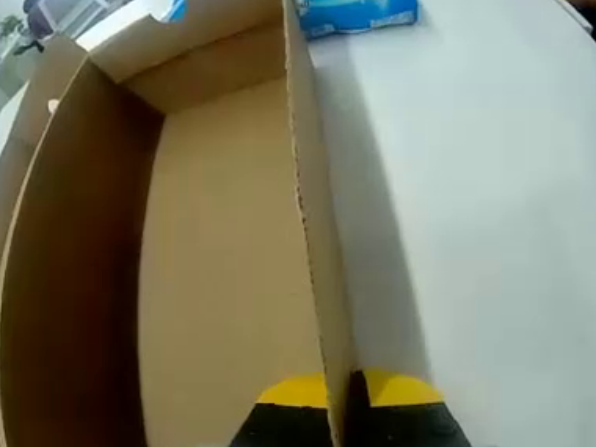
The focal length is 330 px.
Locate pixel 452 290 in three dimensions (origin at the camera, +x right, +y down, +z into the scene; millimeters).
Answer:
(73, 32, 142)

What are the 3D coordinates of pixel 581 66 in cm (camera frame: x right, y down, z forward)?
(21.6, -12.6, 16.4)

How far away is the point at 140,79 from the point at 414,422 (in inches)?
10.67

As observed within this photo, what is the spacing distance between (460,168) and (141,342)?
0.215m

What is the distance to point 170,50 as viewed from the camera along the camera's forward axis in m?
0.202

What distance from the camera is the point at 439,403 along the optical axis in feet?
0.251

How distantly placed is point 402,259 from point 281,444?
0.366 feet

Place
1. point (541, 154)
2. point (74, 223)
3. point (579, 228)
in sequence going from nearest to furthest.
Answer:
point (579, 228), point (541, 154), point (74, 223)

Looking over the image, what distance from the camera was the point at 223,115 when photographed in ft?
0.774

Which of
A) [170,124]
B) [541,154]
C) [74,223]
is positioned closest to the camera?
[541,154]

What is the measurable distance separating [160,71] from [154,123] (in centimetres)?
5.3

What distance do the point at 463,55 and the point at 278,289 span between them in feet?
0.674

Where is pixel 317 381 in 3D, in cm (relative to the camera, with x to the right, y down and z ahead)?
(0.5, 5.0, 9.7)

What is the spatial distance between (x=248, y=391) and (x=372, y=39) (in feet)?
0.840

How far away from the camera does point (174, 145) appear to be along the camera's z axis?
240 millimetres

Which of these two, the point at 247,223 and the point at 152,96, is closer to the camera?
the point at 247,223

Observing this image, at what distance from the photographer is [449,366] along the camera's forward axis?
129mm

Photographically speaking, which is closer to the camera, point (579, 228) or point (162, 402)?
point (579, 228)

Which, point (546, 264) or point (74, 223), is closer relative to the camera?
point (546, 264)

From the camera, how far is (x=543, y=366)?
112 mm

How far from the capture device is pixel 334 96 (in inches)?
8.35

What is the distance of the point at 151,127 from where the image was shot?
0.256 m

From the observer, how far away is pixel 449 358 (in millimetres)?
131
